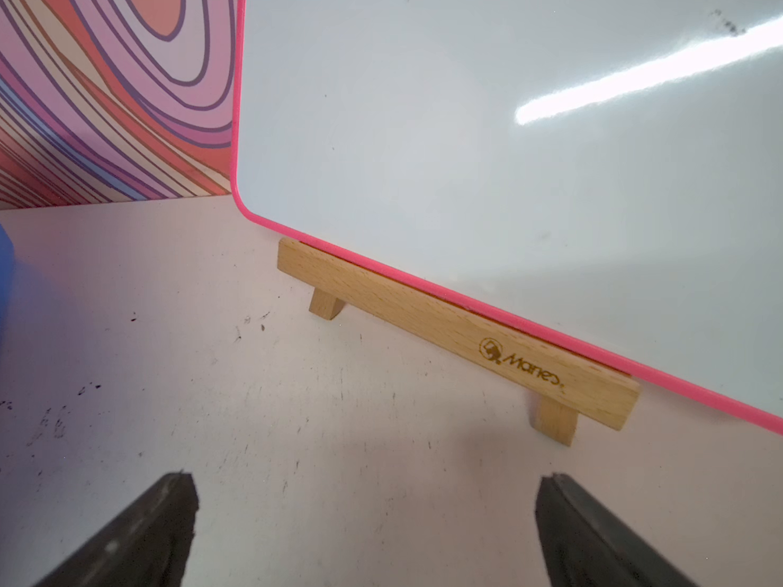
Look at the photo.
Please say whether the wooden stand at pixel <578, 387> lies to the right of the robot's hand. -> Yep.
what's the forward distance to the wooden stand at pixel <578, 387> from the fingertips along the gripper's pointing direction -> Roughly 5.8cm.
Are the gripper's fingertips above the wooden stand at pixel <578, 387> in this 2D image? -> Nope.
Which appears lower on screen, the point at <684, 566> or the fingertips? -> The point at <684, 566>.
